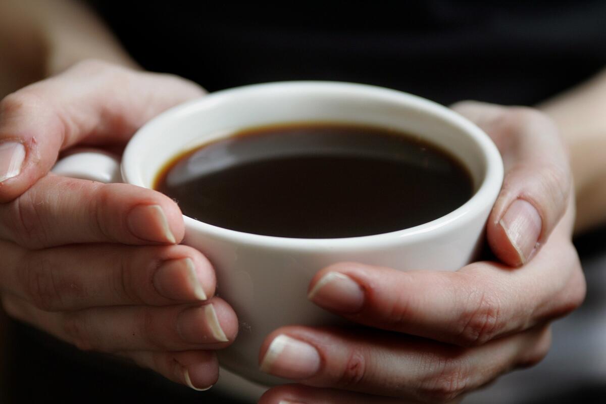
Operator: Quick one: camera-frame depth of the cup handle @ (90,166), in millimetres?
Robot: roughly 270 mm
